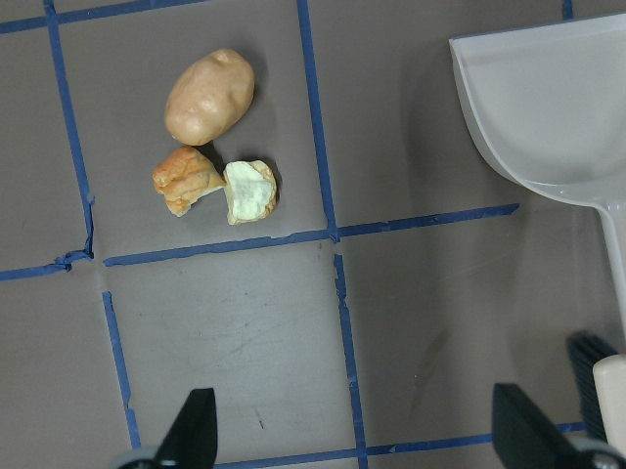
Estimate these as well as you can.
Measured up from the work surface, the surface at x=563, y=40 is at 0.0 cm.
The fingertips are 29.6 cm off the work surface.
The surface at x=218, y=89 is 5.6 cm above the work surface.
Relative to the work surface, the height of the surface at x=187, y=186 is 4.2 cm.
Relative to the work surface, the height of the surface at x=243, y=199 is 3.5 cm.
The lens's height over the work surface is 44.7 cm.
